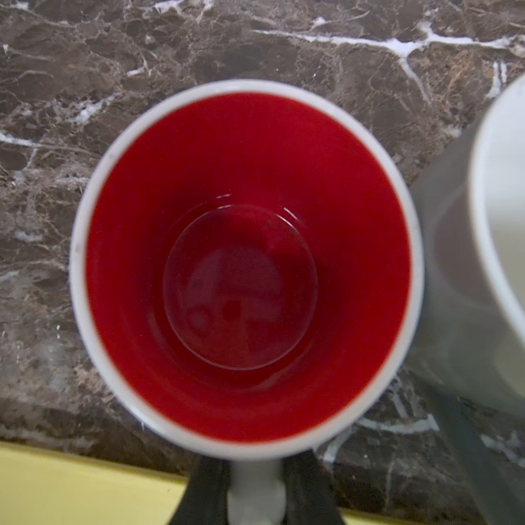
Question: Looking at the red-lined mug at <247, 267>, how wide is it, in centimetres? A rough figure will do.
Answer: 8cm

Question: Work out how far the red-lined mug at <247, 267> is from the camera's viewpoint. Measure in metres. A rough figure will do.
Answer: 0.13m

